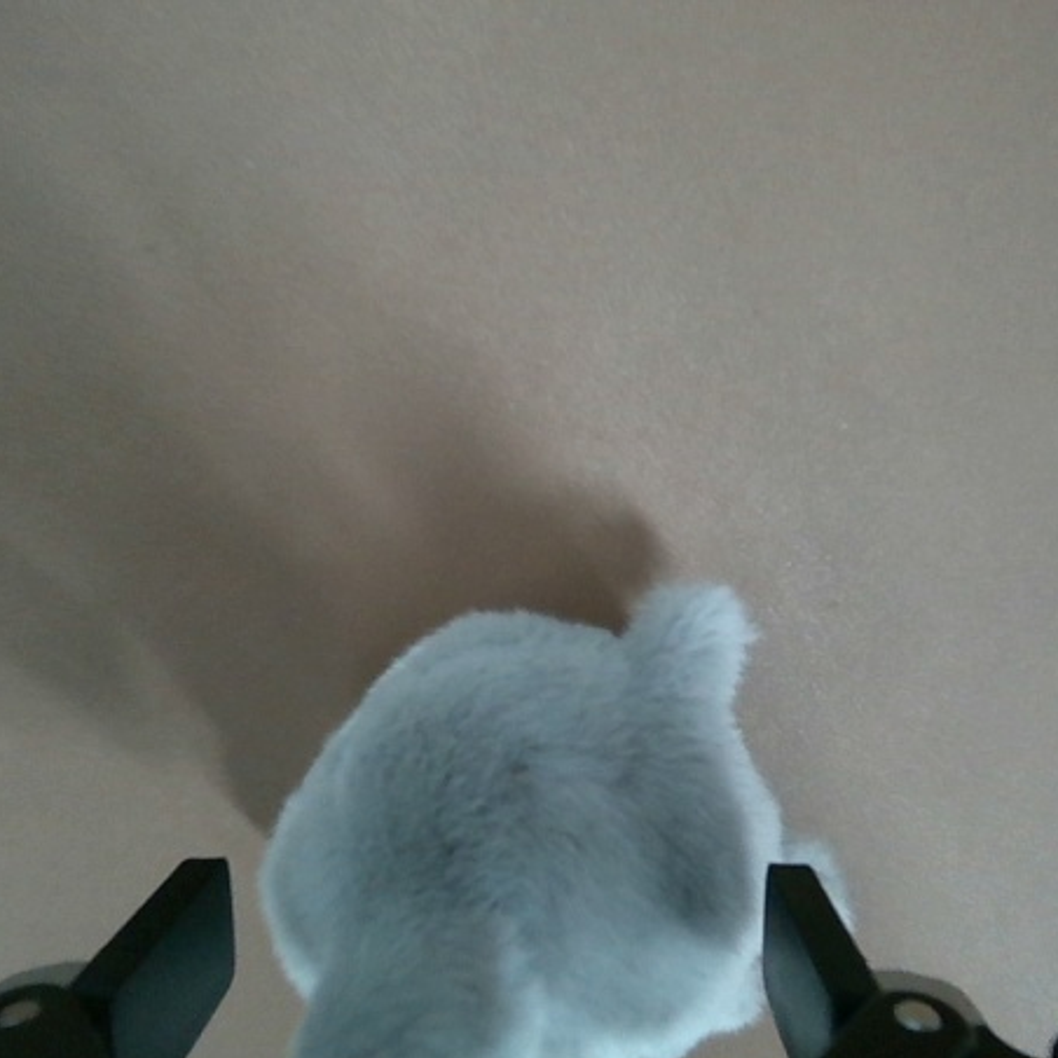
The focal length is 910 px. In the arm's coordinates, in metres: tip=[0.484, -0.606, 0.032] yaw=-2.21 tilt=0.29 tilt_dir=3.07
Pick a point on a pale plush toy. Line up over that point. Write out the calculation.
Pale plush toy: pixel (513, 871)
Where the gripper would land: (498, 914)
Error right in the image: about 0.002 m
Error up in the image: about 0.023 m
Image right, in the arm's axes = (cos(yaw), sin(yaw)) = (cos(-2.21), sin(-2.21)) = (-0.597, -0.803)
Image up, in the arm's axes = (-sin(yaw), cos(yaw)) = (0.803, -0.597)
Move = error right * image right + error up * image up = 0.002 * (-0.597, -0.803) + 0.023 * (0.803, -0.597) = (0.017, -0.015) m
Goal = tip + move = (0.484, -0.606) + (0.017, -0.015) = (0.501, -0.621) m
Length of the move = sqrt(0.017^2 + (-0.015)^2) = 0.023 m
Already lined up (within 0.02 m)? 0.023 >= 0.02, so no
